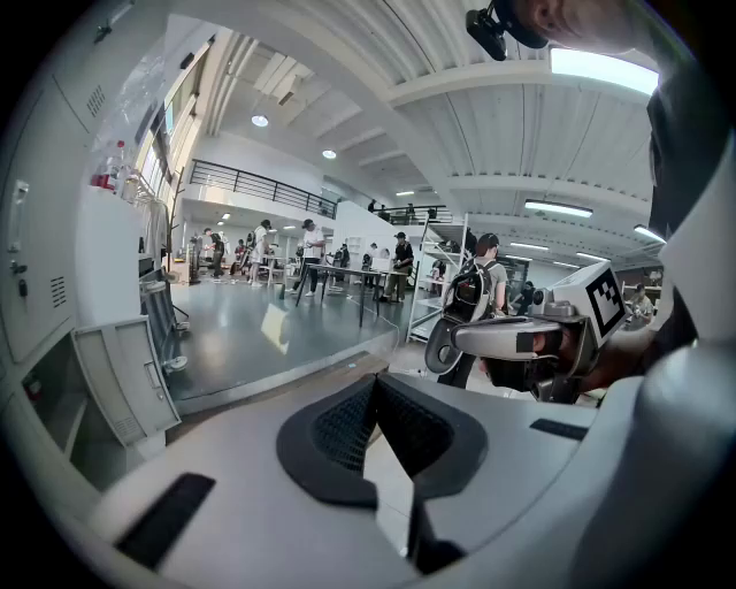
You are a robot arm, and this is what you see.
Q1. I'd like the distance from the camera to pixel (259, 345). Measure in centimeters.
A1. Roughly 144 centimeters

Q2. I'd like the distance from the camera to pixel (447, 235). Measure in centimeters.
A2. Roughly 247 centimeters

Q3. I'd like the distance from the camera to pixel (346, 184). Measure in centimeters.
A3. Roughly 662 centimeters

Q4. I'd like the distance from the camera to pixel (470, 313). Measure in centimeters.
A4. Roughly 117 centimeters

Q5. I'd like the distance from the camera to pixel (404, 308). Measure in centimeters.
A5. Roughly 358 centimeters

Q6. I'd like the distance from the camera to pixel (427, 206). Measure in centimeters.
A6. Roughly 616 centimeters

